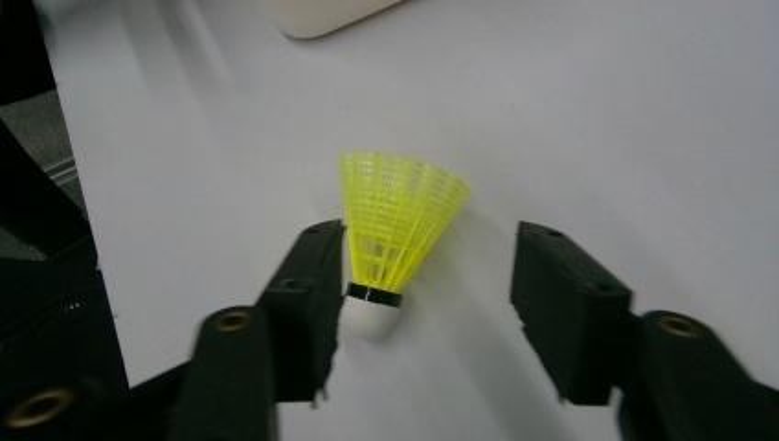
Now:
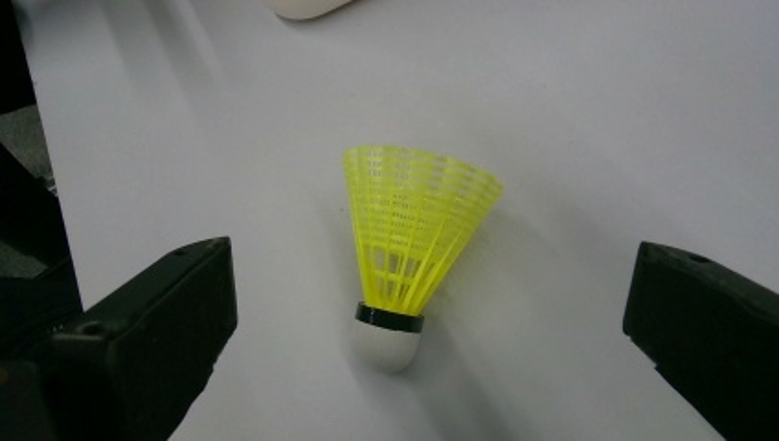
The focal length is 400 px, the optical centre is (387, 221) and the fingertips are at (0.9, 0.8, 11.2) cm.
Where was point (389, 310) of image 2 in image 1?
[374, 287]
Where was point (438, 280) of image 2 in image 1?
[415, 264]
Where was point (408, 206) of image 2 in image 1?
[392, 202]
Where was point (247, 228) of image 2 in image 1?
[253, 220]
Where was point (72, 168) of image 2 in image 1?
[96, 162]
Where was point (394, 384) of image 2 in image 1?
[376, 351]
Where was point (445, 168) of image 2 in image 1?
[422, 172]
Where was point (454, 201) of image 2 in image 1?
[429, 199]
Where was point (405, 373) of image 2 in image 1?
[385, 342]
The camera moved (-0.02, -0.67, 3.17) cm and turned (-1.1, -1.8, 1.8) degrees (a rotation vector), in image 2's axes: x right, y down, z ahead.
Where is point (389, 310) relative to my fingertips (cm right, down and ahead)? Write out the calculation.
In image 1: (374, 287)
Lens distortion: small
Corrected for the turn = (374, 287) rotated by (1.1, 1.8, -1.8) degrees = (389, 279)
Disparity in y = 279 - 310 = -31 px
Pixels from centre = 279 - 221 = 58 px
Depth = (focal length * move down - pixels from centre * move ahead) / disparity = (400 * (-0.67) - 58 * 3.17) / (-31) = (-268 - 183.86) / (-31) = -451.86 / (-31) = 14.6 cm
Right of the camera = (x - centre x) * depth / focal length = (389 - 387) * 14.6 / 400 = 0.1 cm
Down from the camera = (y - centre y) * depth / focal length = (310 - 221) * 14.6 / 400 = 3.2 cm
Offset = (right, down, depth) - fingertips = (0.1, 3.2, 14.6) - (0.9, 0.8, 11.2) = (-0.8, 2.4, 3.4) cm
If I closed now, would that point be between the fingertips? no
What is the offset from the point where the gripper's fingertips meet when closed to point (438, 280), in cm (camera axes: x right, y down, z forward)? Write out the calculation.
In image 1: (415, 264)
Lens distortion: small
Corrected for the turn = (415, 264) rotated by (1.1, 1.8, -1.8) degrees = (429, 255)
Disparity in y = 255 - 280 = -25 px
Pixels from centre = 255 - 221 = 34 px
Depth = (focal length * move down - pixels from centre * move ahead) / disparity = (400 * (-0.67) - 34 * 3.17) / (-25) = (-268 - 107.78) / (-25) = -375.78 / (-25) = 15.0 cm
Right of the camera = (x - centre x) * depth / focal length = (438 - 387) * 15.0 / 400 = 1.9 cm
Down from the camera = (y - centre y) * depth / focal length = (280 - 221) * 15.0 / 400 = 2.2 cm
Offset = (right, down, depth) - fingertips = (1.9, 2.2, 15.0) - (0.9, 0.8, 11.2) = (1.0, 1.4, 3.8) cm
If I closed now, would that point be between the fingertips? no
